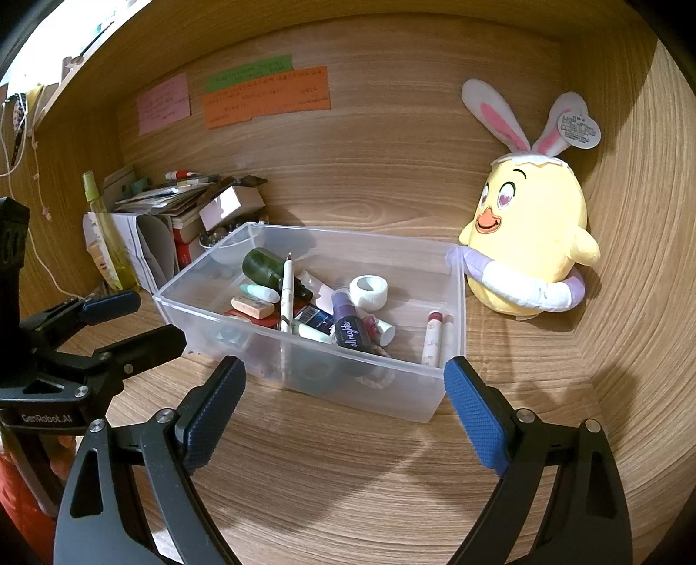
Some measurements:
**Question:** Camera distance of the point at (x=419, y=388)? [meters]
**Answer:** 0.151 meters

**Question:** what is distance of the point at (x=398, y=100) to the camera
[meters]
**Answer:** 0.273 meters

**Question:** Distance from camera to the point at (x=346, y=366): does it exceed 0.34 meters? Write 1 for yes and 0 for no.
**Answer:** 0

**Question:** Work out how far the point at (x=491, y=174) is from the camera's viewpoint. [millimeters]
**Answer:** 244 millimeters

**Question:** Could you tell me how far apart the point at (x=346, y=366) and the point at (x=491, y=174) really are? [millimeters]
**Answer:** 251 millimeters

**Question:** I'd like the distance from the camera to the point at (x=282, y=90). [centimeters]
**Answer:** 29.0 centimeters

